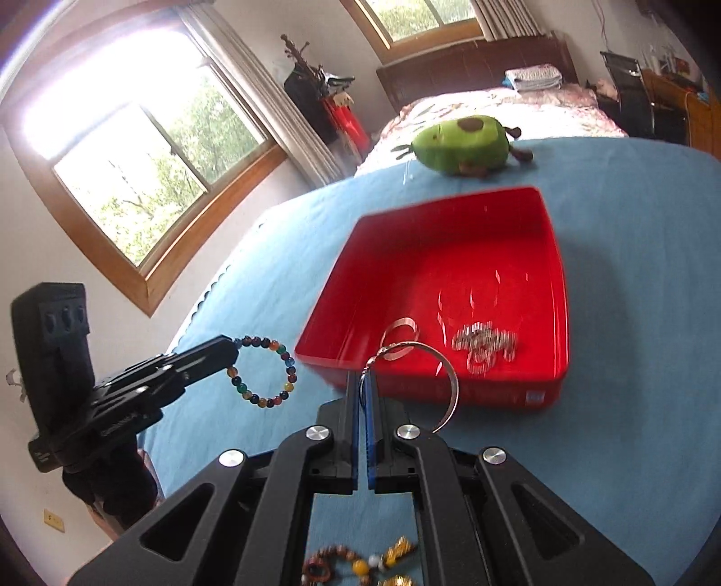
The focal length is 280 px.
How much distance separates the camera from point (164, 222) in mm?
1250

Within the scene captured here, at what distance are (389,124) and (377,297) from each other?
2.245m

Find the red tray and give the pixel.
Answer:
[556,288]

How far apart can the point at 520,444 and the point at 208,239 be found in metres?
1.662

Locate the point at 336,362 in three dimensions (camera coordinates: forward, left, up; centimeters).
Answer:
(24.3, 2.1, -4.8)

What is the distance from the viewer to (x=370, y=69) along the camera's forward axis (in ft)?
6.213

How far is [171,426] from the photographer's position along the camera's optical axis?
430mm

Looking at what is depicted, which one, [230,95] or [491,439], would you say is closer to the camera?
[491,439]

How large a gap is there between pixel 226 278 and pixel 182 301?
2.683 feet

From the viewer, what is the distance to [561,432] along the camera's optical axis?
0.536 ft

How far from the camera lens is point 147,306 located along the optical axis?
1.120 meters

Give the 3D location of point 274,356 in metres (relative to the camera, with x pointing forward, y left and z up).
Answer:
(0.395, 0.127, -0.072)

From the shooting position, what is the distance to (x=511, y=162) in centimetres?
40.2

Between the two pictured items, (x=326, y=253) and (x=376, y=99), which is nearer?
(x=326, y=253)

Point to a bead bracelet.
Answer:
(264, 370)

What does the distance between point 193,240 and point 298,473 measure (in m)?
1.624

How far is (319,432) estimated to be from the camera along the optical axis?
0.256 feet

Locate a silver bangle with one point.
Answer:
(444, 368)

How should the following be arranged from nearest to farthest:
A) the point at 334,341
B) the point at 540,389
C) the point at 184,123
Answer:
the point at 540,389 → the point at 334,341 → the point at 184,123

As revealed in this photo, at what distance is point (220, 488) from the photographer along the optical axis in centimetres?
5.2
